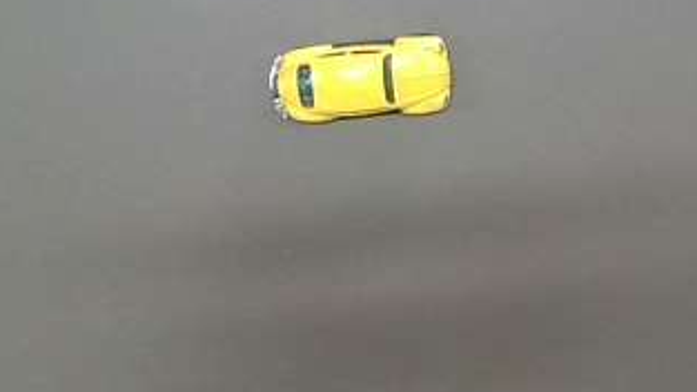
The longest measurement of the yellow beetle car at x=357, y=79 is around 11.0 centimetres.
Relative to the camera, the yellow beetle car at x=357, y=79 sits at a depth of 51.4 centimetres.
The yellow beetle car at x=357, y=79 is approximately 4.6 centimetres in width.
